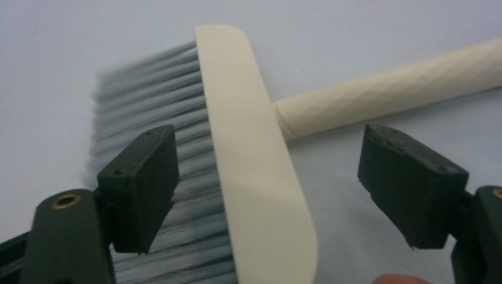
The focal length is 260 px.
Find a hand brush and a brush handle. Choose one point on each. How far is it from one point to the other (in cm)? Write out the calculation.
Hand brush: at (198, 251), depth ≈ 9.6 cm
Brush handle: at (461, 73), depth ≈ 12.0 cm
Gap across the image ≈ 13.9 cm
Depth gap = 12.0 - 9.6 = 2.4 cm
Total distance = sqrt(gap across the image^2 + depth gap^2) = sqrt(13.9^2 + 2.4^2) = 14.1 cm
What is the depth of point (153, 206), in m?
0.075
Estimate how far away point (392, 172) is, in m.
0.080
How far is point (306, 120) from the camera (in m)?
0.125
